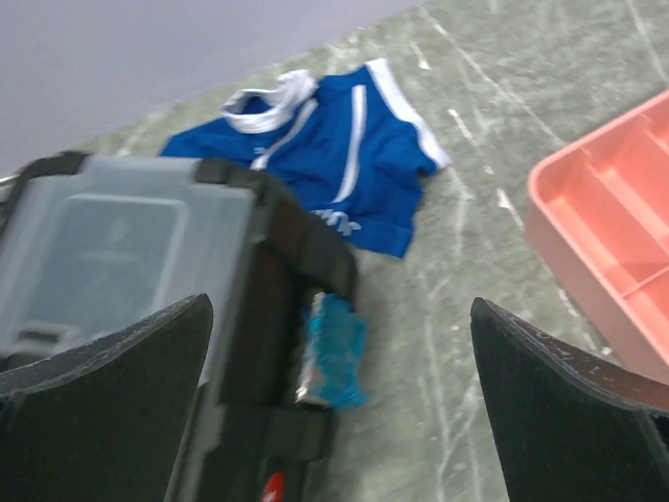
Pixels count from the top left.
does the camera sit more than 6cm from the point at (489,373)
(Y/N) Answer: Y
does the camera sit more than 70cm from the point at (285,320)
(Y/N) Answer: N
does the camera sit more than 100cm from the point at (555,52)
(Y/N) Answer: N
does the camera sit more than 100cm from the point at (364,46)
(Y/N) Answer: N
